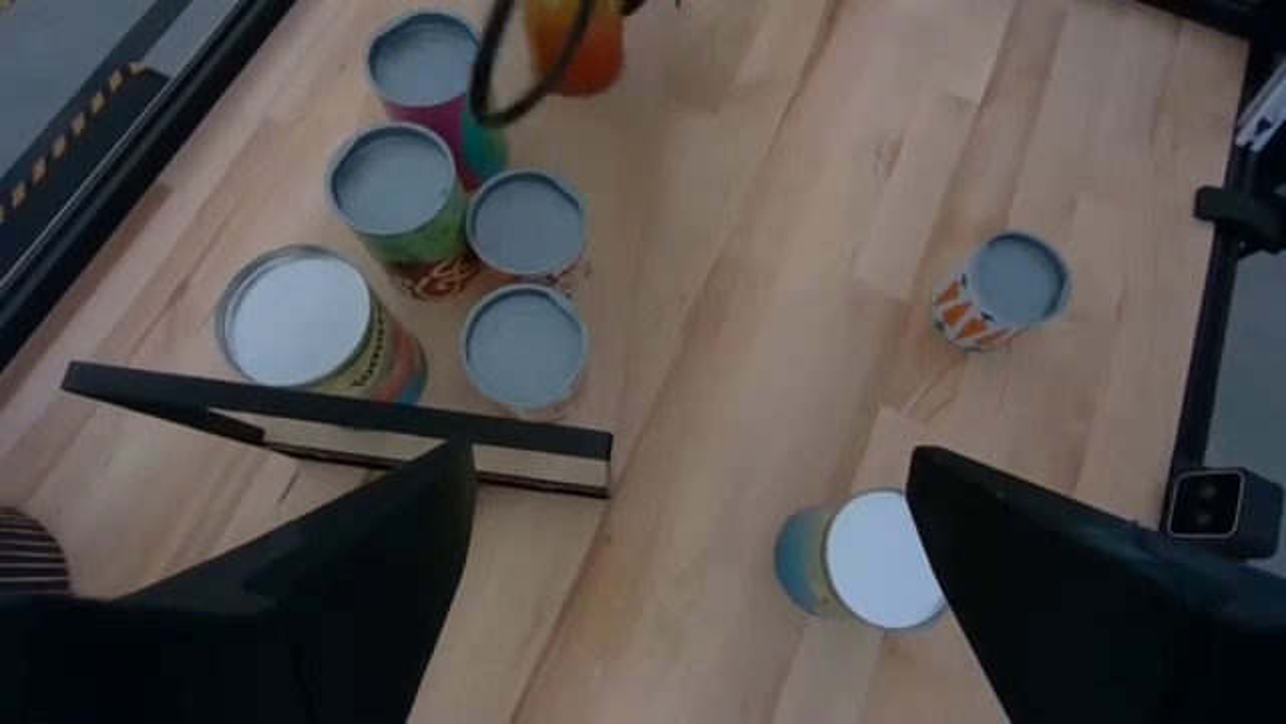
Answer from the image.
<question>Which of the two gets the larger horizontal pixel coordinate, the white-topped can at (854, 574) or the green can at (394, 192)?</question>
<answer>The white-topped can.</answer>
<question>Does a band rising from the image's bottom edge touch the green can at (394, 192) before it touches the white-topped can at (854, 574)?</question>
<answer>No.</answer>
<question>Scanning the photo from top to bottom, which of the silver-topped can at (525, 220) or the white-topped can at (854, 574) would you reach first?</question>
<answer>The silver-topped can.</answer>
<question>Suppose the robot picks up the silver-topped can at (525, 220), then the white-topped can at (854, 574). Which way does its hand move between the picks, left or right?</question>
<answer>Right.</answer>
